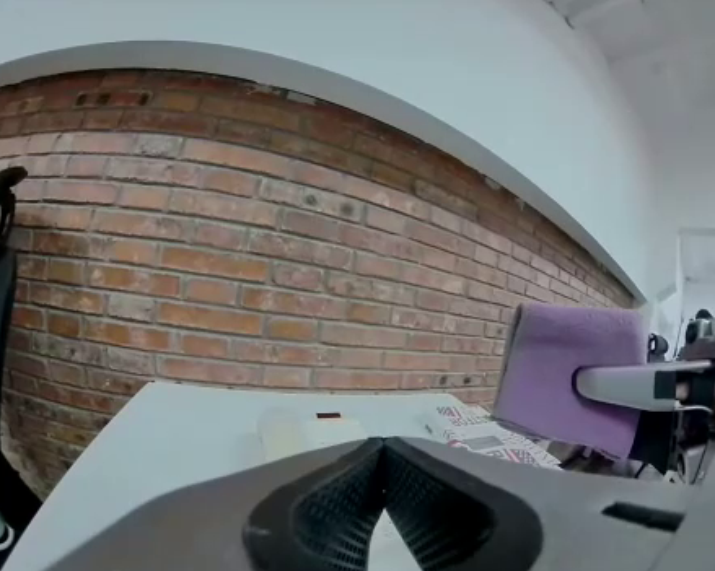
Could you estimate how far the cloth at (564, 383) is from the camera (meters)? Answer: 0.143
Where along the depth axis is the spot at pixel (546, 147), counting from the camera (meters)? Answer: 0.623
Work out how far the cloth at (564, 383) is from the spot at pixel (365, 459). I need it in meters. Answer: 0.170
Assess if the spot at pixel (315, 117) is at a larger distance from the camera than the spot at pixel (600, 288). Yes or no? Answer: no
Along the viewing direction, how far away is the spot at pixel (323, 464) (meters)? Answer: 0.075
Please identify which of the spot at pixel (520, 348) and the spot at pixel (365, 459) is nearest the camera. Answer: spot at pixel (365, 459)
